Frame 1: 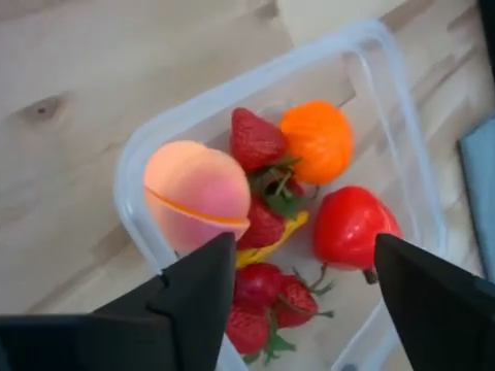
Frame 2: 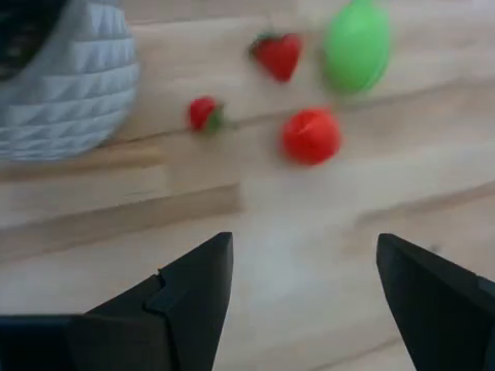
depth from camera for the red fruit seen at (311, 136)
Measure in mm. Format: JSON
{"estimate_mm": 234}
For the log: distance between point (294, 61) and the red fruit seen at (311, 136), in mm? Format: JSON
{"estimate_mm": 65}
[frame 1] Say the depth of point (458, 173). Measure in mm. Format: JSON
{"estimate_mm": 371}
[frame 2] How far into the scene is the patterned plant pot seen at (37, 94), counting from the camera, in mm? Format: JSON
{"estimate_mm": 142}
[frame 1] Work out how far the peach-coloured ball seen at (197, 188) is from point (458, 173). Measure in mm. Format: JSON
{"estimate_mm": 354}
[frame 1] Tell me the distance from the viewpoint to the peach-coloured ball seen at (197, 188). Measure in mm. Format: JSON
{"estimate_mm": 140}
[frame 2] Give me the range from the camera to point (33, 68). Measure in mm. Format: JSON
{"estimate_mm": 132}
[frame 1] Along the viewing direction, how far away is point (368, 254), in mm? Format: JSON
{"estimate_mm": 199}
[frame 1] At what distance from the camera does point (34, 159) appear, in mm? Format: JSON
{"estimate_mm": 149}
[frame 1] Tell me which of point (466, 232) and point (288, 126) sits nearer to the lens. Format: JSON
{"estimate": "point (288, 126)"}
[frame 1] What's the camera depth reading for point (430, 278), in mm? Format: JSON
{"estimate_mm": 71}
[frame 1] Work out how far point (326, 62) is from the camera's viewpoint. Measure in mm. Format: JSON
{"estimate_mm": 246}
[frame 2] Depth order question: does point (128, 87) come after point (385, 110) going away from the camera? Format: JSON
{"estimate": false}
